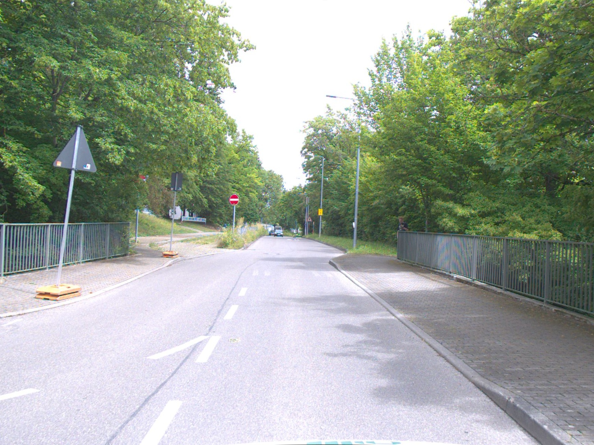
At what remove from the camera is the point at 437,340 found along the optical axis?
304 inches

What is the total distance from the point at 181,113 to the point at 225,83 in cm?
539

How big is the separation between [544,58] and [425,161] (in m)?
13.3

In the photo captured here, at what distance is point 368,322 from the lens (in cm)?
935

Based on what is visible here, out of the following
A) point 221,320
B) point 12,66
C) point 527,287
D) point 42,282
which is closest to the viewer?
point 221,320

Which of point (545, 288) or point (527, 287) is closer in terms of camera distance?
point (545, 288)

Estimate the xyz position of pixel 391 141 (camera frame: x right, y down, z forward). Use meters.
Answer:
(3.38, -2.76, 21.24)

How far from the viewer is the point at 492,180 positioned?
21253mm

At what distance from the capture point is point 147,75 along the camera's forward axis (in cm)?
1841

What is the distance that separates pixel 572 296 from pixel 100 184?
14067mm

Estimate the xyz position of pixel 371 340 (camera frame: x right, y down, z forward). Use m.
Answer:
(0.97, 1.48, 7.87)

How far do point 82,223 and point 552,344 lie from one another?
52.3ft

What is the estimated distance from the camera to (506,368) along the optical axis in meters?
6.24

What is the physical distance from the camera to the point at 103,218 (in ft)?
62.4

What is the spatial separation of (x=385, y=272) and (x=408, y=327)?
940 centimetres

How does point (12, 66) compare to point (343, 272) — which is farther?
point (343, 272)

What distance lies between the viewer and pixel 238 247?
104ft

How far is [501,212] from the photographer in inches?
699

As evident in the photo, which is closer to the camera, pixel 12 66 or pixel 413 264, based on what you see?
pixel 12 66

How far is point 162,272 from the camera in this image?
17312 mm

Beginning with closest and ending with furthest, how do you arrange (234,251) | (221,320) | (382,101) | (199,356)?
1. (199,356)
2. (221,320)
3. (382,101)
4. (234,251)

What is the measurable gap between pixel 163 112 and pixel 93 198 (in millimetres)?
3472

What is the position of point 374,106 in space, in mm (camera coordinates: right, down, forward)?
(3146, -4497, 24176)
